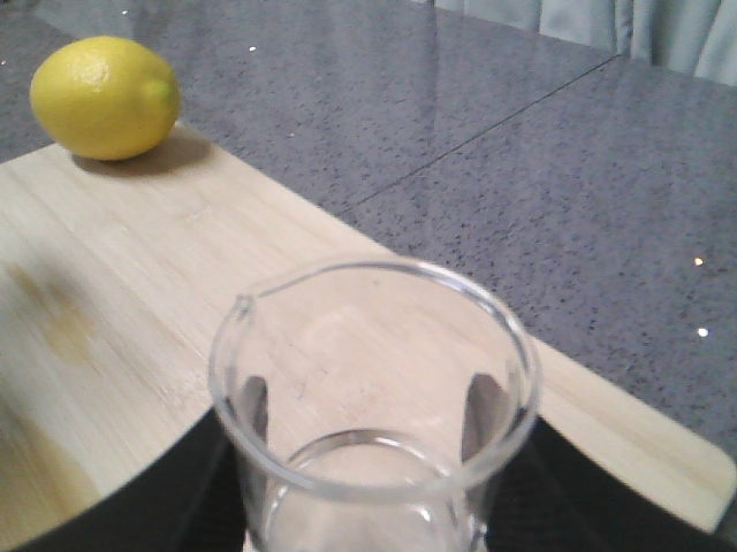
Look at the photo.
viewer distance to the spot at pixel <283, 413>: 112 millimetres
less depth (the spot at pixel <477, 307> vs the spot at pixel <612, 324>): The spot at pixel <477, 307>
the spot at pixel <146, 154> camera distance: 324 millimetres
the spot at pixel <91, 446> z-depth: 179 millimetres
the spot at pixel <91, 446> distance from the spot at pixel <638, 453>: 168 millimetres
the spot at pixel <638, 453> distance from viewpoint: 170 millimetres
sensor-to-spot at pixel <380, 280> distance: 104 millimetres
